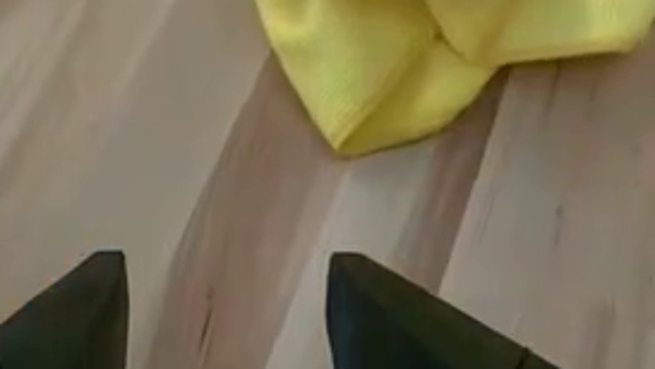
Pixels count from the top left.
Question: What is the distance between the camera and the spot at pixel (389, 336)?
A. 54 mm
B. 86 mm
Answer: B.

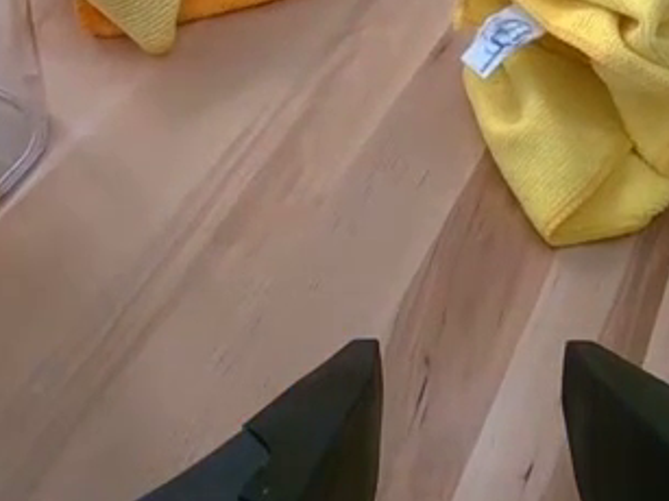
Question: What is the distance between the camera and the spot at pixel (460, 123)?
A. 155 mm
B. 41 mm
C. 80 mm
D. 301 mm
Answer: D.

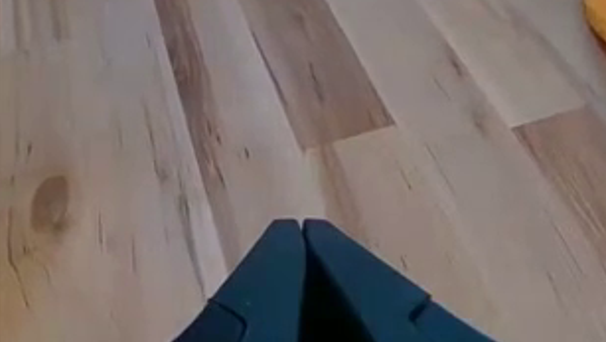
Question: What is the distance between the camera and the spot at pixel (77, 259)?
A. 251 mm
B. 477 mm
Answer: A.

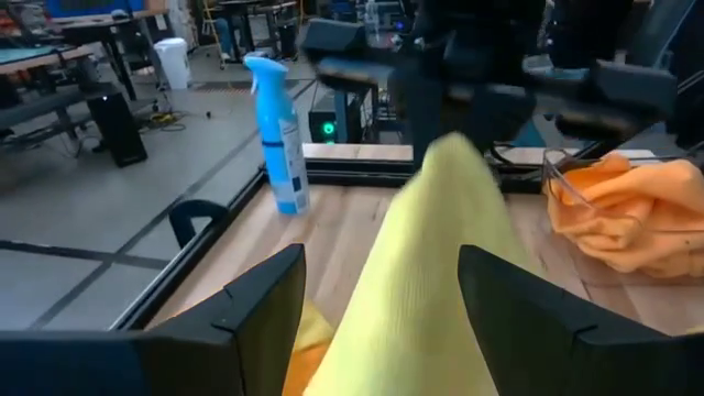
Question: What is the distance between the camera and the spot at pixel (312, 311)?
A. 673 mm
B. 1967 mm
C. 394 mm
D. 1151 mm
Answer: C.

